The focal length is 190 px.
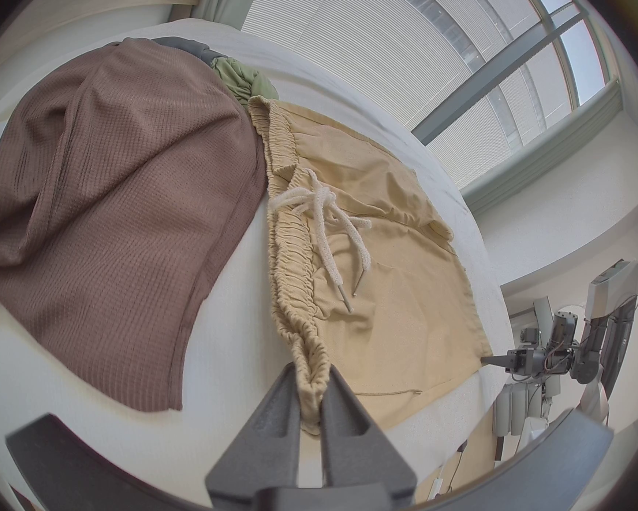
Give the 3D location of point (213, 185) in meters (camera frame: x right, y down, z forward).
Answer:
(-0.079, -0.054, 0.127)

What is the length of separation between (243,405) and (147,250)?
0.355ft

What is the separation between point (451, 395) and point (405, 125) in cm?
158.4

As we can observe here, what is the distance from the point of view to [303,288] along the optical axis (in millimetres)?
113

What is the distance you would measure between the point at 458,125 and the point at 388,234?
60.16 inches

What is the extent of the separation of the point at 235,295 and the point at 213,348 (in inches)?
1.53

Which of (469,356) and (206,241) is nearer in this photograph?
(206,241)

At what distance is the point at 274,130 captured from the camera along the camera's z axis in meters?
0.176

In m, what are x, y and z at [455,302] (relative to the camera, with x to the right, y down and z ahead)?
(0.256, 0.085, 0.305)

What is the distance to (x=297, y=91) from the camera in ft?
1.115

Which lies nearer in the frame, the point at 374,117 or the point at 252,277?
the point at 252,277

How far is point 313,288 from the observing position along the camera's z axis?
0.392 ft

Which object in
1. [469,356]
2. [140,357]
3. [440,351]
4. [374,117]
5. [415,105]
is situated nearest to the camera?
[140,357]

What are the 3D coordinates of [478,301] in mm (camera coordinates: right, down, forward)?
(434, 117, 417)

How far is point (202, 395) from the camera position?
8.1 centimetres

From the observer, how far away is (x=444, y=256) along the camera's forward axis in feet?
1.119

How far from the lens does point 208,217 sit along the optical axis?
4.65 inches

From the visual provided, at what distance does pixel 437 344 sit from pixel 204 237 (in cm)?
29.5

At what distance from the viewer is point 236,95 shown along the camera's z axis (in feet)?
0.647

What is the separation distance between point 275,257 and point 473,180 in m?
2.101

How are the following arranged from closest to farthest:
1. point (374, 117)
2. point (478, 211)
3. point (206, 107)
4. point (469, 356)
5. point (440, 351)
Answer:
1. point (206, 107)
2. point (440, 351)
3. point (469, 356)
4. point (374, 117)
5. point (478, 211)

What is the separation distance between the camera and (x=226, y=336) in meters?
0.106

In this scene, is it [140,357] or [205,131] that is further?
[205,131]
